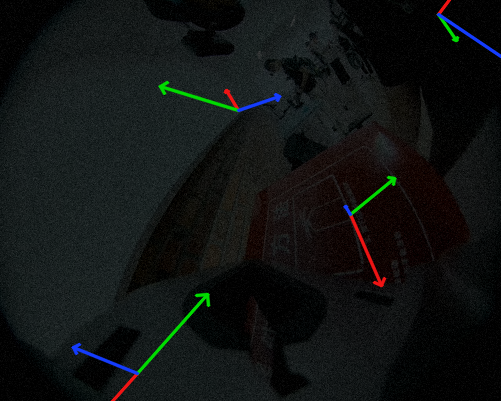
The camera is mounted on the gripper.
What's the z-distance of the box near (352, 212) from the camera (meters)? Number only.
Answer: 0.070
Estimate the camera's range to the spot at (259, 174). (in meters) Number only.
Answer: 0.716
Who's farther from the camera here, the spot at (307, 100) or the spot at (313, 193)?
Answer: spot at (307, 100)
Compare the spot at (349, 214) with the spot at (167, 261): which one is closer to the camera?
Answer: spot at (349, 214)
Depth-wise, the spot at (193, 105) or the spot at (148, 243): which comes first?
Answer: spot at (148, 243)
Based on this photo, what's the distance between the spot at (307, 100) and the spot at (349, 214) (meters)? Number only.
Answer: 2.690
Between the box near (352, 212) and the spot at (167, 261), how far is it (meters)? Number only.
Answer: 0.370
